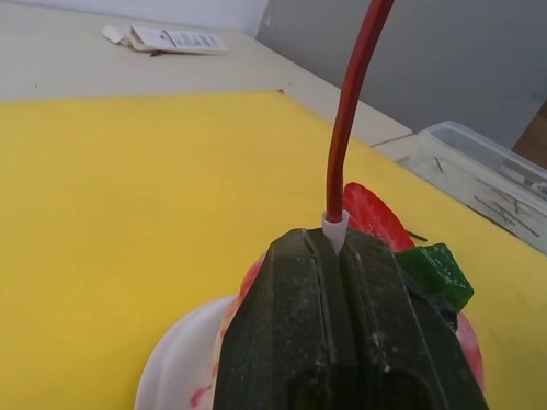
(1) I need the depth offset of the surface at (x=399, y=151) relative to the surface at (x=379, y=276), please. Tell me briefly.
Solution: By about 495 millimetres.
(2) How far apart are the surface at (x=399, y=151) and the surface at (x=243, y=36) in real space, point to point? Tell me briefly.
Solution: Best guess: 454 millimetres.
(3) How far back from the lens is the surface at (x=198, y=395)? Tell me briefly.
Solution: I'd estimate 146 millimetres.
(4) i need the depth for the surface at (x=521, y=325)
Tell me briefly.
Solution: 289 millimetres or so.
(5) From the camera, how far is the surface at (x=112, y=407)? Tell me briefly.
Solution: About 148 millimetres.
